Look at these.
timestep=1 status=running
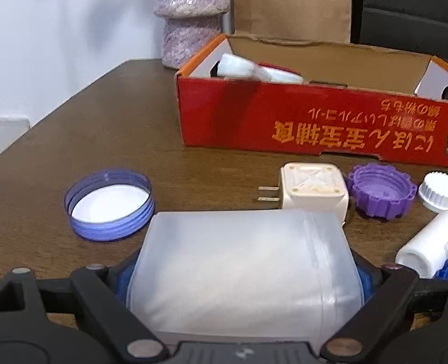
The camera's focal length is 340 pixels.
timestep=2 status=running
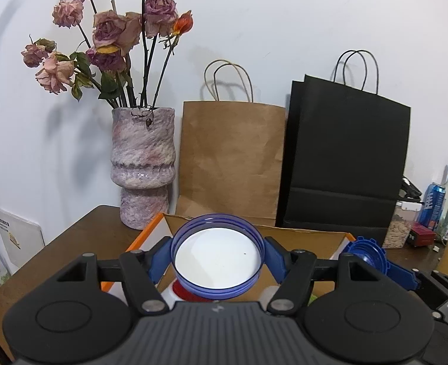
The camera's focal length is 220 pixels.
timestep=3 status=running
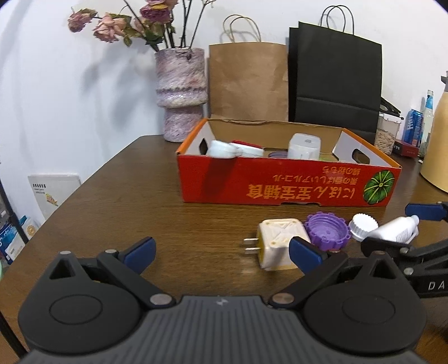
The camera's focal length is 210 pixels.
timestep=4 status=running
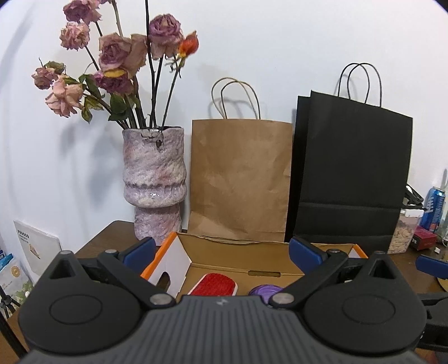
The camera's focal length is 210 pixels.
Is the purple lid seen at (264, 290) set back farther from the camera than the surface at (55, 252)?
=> nope
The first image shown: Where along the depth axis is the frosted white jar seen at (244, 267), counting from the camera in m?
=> 0.110 m
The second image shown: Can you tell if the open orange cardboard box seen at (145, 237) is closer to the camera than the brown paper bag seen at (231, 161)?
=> yep
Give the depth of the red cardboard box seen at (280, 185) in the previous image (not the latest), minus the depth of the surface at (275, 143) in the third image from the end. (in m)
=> -0.149 m
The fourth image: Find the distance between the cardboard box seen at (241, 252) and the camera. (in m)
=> 0.344 m
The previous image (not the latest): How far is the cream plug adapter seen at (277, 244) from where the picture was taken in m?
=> 0.170 m
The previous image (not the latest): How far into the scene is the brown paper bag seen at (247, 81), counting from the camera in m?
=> 0.476 m
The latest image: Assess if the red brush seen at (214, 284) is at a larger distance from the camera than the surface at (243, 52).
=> nope
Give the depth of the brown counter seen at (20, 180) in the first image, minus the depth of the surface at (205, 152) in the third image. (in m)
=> -0.076 m
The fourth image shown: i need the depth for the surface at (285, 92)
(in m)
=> 0.408 m
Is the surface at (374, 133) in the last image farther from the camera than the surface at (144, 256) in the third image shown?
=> yep
